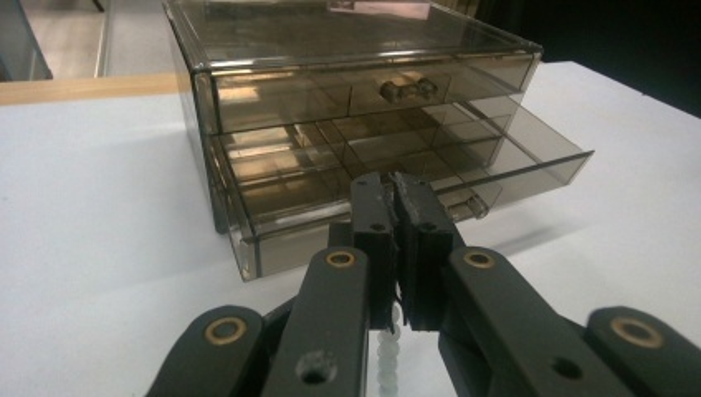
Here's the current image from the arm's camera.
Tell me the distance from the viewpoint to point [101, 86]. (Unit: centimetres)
Close to 38.8cm.
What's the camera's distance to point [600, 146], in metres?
Roughly 0.385m from the viewpoint.
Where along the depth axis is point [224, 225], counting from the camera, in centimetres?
It's about 21.7cm away.
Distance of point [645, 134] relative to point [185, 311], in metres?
Roughly 0.515m.
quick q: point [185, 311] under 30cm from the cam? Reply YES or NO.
YES.
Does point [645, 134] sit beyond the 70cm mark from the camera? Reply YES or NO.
NO.
